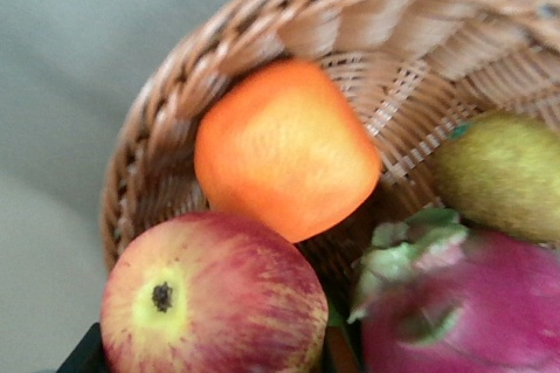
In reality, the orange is seven centimetres wide.
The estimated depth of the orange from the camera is sixteen centimetres.
